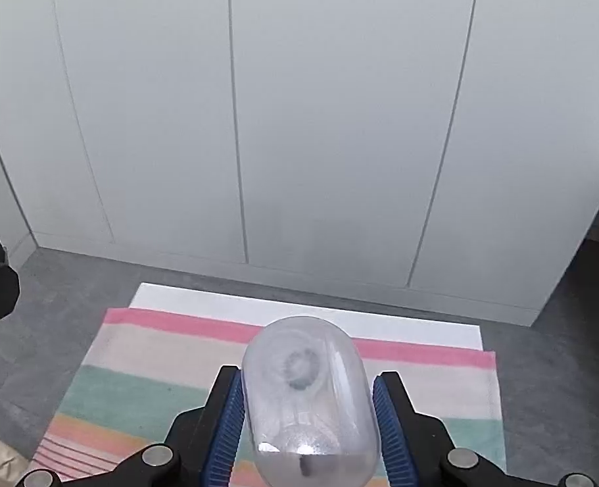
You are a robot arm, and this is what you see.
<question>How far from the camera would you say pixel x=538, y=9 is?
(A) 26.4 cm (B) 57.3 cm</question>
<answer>B</answer>
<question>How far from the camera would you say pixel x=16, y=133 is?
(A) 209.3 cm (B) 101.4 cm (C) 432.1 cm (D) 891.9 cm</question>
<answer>B</answer>
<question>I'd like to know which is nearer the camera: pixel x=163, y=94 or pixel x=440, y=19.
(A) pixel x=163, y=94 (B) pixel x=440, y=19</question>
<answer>B</answer>
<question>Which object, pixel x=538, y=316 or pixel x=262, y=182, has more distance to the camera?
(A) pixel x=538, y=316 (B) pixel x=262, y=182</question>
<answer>A</answer>
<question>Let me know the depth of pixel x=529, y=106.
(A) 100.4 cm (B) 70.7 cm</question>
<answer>B</answer>
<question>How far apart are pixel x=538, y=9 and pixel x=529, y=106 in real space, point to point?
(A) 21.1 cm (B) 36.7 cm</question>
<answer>A</answer>
